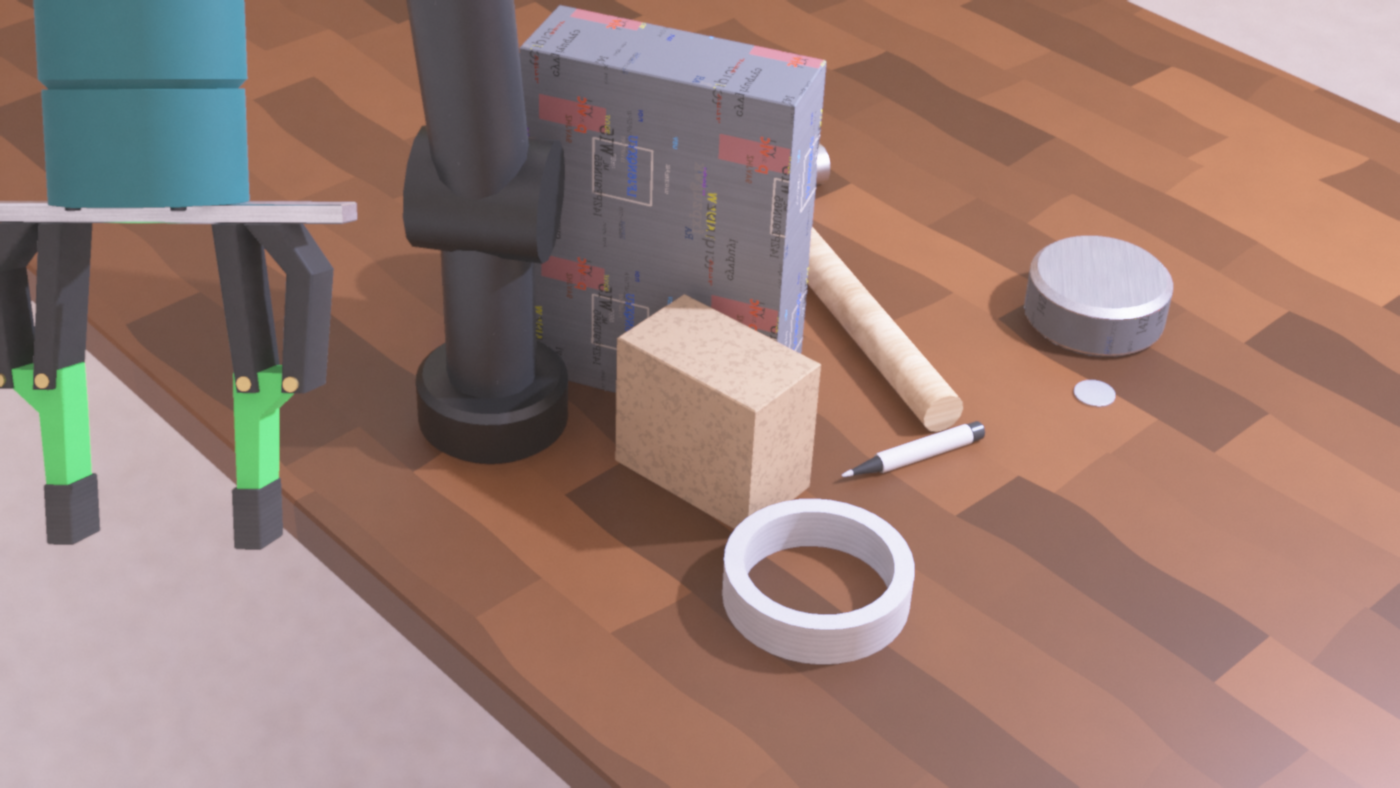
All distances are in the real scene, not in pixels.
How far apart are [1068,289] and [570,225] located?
0.305m

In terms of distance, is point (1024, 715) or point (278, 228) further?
point (1024, 715)

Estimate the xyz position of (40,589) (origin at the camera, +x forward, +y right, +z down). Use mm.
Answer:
(2037, -680, 202)

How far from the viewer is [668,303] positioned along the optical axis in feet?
3.532

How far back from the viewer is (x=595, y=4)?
1505 millimetres

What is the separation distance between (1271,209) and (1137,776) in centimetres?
52.5

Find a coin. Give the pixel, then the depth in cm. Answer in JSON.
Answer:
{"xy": [1094, 393], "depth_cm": 114.2}

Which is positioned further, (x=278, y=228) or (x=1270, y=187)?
(x=1270, y=187)

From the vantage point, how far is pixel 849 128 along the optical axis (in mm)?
1373

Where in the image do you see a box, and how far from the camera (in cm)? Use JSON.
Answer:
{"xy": [670, 181], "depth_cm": 102.9}

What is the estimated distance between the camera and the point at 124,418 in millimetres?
2260

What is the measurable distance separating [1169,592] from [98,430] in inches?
60.49

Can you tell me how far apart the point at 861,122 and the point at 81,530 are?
837 millimetres

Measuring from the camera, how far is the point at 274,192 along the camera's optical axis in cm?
128.1

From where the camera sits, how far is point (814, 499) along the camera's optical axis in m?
1.026

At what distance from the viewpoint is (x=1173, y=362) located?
1172 millimetres

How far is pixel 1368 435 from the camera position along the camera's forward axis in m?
1.124

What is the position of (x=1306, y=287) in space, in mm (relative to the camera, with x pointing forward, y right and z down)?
(1239, 380, -67)

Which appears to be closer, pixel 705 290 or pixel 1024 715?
pixel 1024 715
